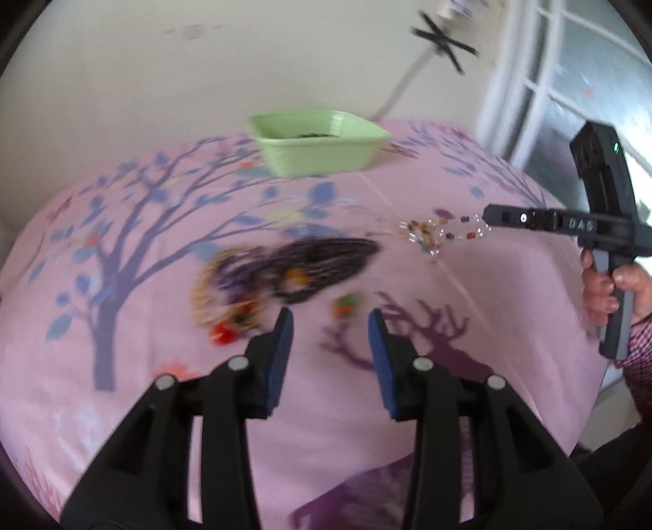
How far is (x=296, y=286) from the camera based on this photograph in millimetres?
176

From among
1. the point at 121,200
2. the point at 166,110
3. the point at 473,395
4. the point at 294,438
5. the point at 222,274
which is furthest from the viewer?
the point at 166,110

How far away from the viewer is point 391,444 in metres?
0.108

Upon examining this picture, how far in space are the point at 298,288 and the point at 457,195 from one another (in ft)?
0.842

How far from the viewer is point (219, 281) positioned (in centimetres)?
17.2

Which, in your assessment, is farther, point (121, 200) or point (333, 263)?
point (121, 200)

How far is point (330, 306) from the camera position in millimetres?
170

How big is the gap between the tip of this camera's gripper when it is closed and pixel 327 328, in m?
0.029

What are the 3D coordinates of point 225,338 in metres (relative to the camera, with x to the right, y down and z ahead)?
(-0.063, 0.049, 0.138)

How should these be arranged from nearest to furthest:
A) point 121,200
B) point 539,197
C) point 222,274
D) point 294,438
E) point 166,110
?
point 294,438
point 222,274
point 121,200
point 166,110
point 539,197

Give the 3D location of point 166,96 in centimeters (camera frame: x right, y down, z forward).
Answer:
(-26.2, -26.2, 27.7)

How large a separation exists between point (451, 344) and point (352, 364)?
73 millimetres

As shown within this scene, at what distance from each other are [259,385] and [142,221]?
0.243 metres

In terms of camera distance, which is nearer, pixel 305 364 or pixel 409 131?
pixel 305 364

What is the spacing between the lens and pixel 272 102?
37.3cm

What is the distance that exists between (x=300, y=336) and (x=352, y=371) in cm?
3.9

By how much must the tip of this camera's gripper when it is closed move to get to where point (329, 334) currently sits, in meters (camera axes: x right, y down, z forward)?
(0.001, 0.013, 0.025)

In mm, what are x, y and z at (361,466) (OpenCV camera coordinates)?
(17, 111, 100)

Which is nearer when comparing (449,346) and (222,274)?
(449,346)

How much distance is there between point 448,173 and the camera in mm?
353

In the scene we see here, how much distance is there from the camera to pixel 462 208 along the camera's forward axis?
27.9 centimetres

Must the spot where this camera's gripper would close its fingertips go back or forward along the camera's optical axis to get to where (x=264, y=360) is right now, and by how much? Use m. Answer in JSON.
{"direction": "back", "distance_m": 0.050}

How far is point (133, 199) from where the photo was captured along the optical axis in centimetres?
24.5

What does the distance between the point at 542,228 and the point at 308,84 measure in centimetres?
42.1

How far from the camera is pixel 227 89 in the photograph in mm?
322

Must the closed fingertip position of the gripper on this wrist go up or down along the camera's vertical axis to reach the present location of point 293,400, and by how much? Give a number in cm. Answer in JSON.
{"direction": "down", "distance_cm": 4.4}

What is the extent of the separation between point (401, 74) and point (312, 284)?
0.498 meters
